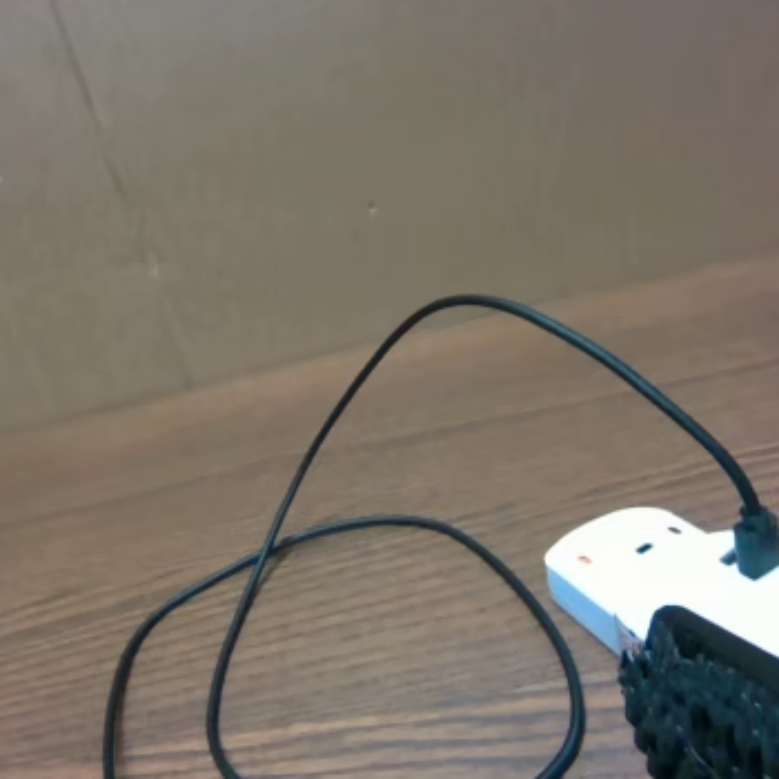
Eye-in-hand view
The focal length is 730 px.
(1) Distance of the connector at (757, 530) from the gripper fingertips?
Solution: Roughly 199mm
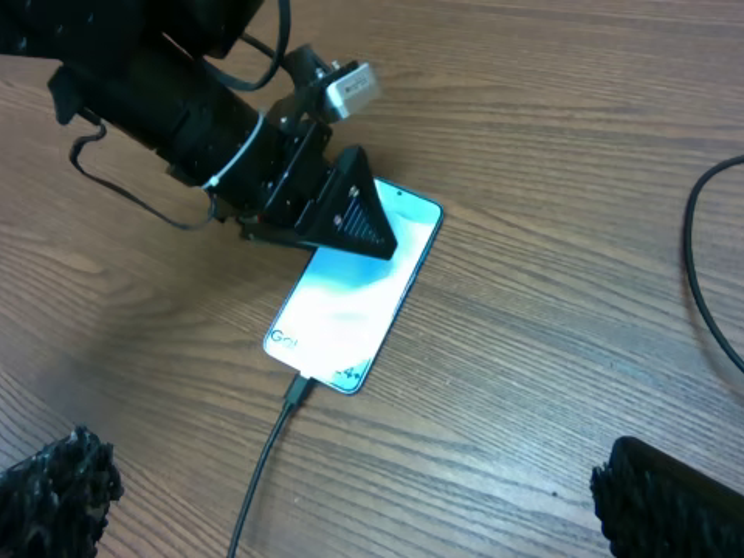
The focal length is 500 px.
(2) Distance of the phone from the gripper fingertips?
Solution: Roughly 273mm
